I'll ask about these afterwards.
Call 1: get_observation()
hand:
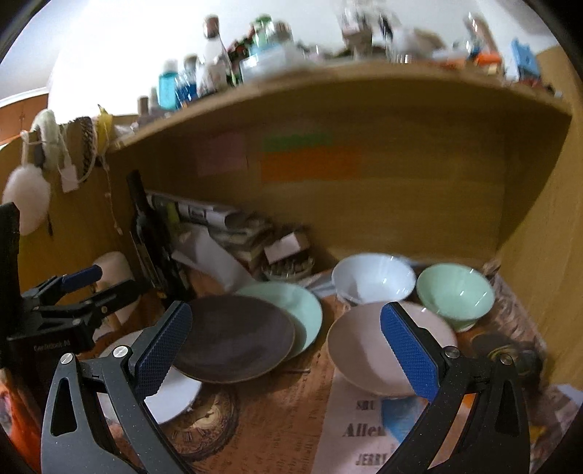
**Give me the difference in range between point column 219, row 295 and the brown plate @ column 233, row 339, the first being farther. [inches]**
3 inches.

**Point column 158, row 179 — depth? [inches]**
19 inches.

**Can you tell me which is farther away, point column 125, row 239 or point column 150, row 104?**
Point column 125, row 239.

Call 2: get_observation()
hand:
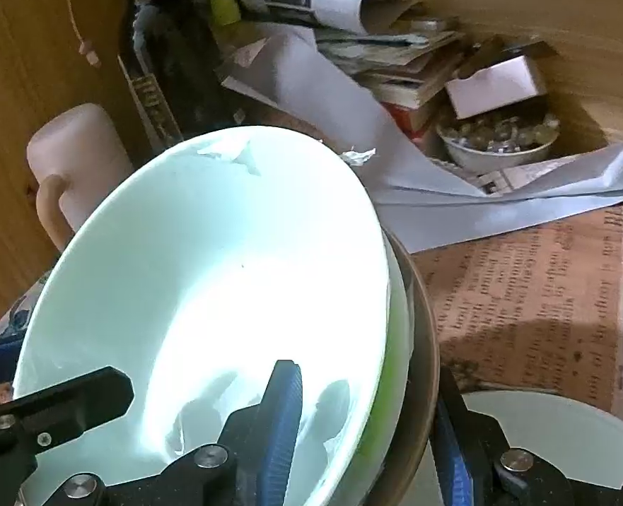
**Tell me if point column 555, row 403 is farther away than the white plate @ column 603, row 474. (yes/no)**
Yes.

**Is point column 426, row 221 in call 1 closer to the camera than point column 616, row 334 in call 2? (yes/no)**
No.

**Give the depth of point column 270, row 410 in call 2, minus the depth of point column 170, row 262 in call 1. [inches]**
-11 inches.

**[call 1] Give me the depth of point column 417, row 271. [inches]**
16 inches.

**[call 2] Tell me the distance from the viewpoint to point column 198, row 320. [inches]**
7 inches.

